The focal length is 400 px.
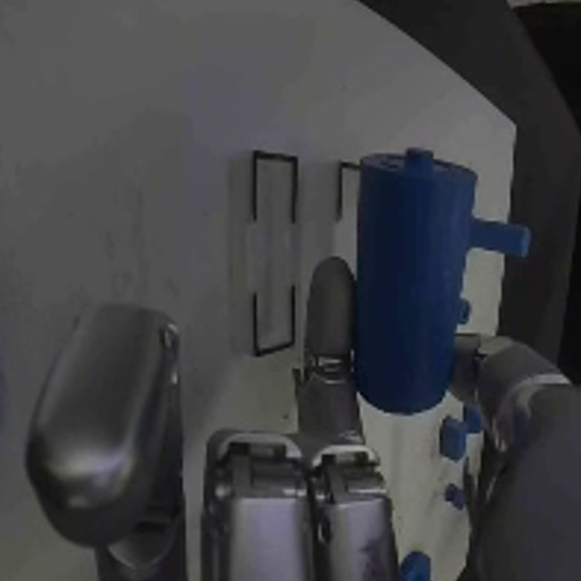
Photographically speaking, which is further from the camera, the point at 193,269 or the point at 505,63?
the point at 505,63

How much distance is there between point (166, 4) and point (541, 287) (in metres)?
0.466

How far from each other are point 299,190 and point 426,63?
0.121 m

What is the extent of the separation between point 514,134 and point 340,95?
0.227 meters

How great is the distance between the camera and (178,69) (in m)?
0.123

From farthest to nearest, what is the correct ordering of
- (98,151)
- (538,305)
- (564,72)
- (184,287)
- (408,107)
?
(564,72) → (538,305) → (408,107) → (184,287) → (98,151)

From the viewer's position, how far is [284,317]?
147mm

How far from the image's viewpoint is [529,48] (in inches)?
12.56

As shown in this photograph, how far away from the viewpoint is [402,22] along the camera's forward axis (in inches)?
7.58

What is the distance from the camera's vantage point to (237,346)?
0.485 ft

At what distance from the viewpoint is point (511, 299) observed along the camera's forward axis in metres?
0.346

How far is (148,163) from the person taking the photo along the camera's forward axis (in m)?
0.121

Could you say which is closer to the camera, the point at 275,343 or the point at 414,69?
the point at 275,343

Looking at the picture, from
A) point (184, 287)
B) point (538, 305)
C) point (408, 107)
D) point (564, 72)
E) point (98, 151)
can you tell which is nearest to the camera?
point (98, 151)

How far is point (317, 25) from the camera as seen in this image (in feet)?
0.513

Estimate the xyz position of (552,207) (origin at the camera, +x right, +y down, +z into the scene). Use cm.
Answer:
(32.0, -9.8, 42.5)

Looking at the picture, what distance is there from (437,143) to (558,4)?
1389mm

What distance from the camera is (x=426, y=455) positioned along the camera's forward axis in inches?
9.90

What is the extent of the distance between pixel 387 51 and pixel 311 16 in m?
0.051

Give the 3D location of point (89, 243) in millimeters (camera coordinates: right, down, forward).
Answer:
(-58, -13, 111)

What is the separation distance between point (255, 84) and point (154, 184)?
4.7 centimetres

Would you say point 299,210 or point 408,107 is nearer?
point 299,210

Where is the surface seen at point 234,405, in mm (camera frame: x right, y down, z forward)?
(-22, 34, 149)
